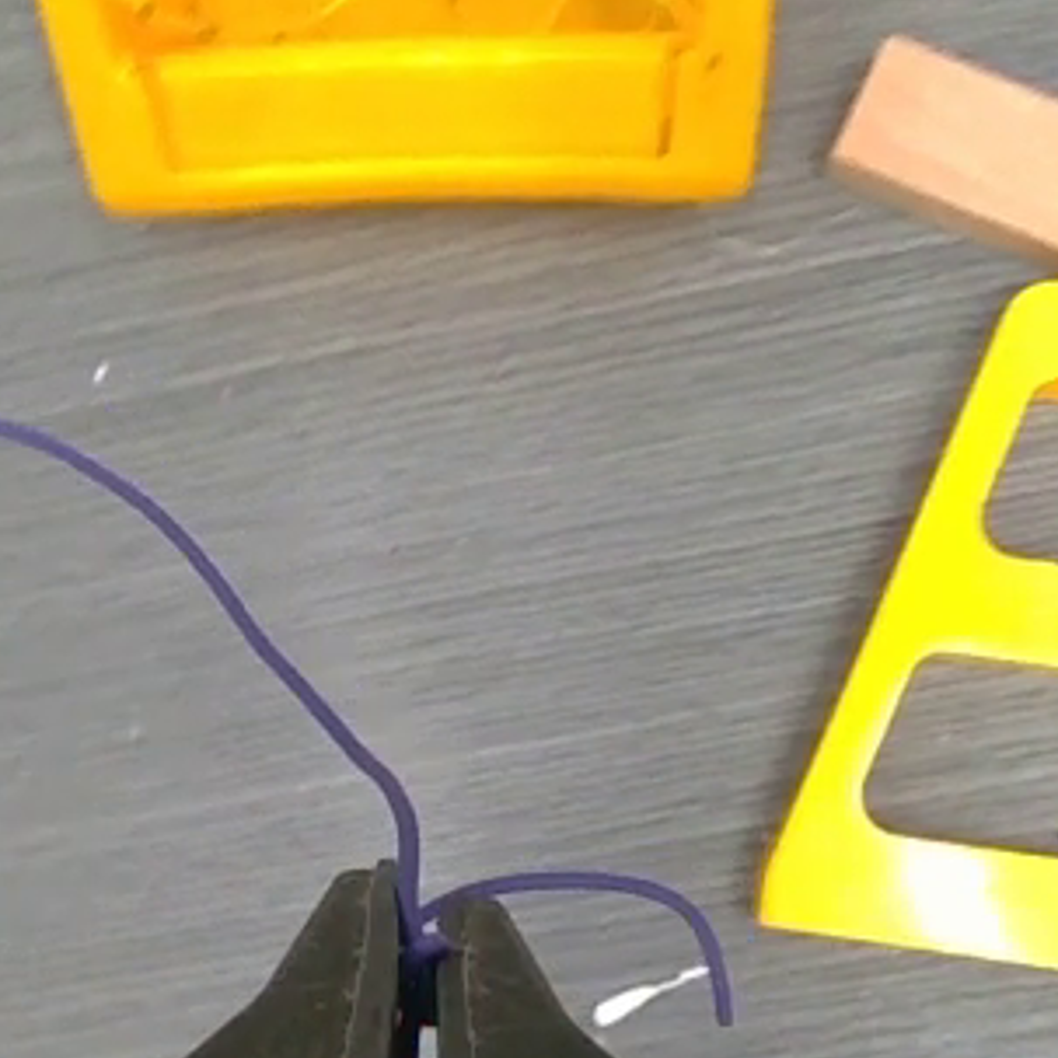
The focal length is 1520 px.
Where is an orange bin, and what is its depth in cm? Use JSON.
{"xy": [392, 127], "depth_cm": 26.4}
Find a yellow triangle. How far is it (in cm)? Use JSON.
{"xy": [1038, 916], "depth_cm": 26.9}
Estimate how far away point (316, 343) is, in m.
0.302
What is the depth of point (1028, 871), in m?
0.270
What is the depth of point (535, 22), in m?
0.296
